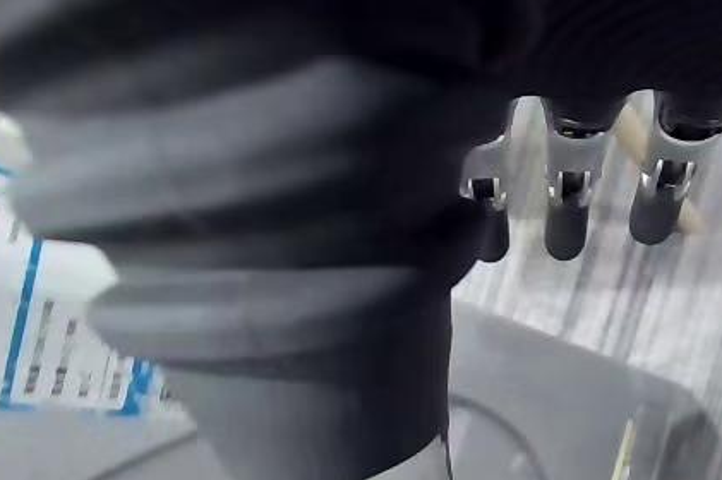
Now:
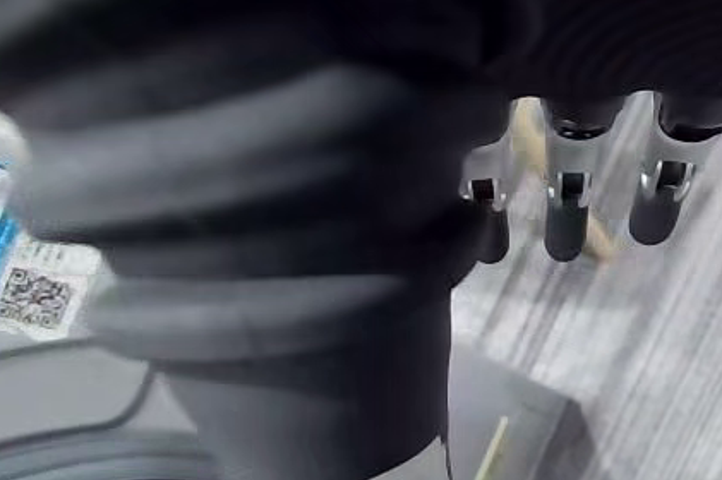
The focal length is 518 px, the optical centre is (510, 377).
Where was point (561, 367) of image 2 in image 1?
[661, 354]
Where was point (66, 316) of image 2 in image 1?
hidden
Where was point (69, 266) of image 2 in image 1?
hidden
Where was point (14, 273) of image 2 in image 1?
hidden
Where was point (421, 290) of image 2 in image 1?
on the gripper
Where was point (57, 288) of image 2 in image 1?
hidden
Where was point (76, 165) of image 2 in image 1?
on the gripper
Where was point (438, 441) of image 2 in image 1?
on the gripper
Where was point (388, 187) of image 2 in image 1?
on the gripper
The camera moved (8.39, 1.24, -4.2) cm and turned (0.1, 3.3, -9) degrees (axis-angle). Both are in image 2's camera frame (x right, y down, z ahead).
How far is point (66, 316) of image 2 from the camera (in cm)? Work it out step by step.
In image 1: hidden, so can't triangulate
Depth ~ 21.8 cm
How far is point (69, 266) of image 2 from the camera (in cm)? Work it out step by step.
In image 1: hidden, so can't triangulate
Depth ~ 21.3 cm
